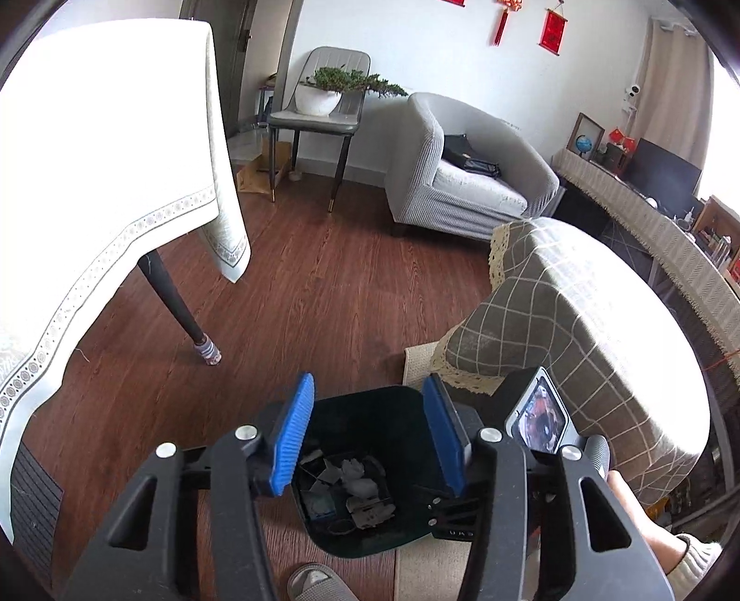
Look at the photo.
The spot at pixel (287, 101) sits 131.9 cm from the camera.
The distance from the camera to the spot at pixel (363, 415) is 44.5 cm.
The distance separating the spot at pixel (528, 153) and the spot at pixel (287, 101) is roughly 134.1 cm.
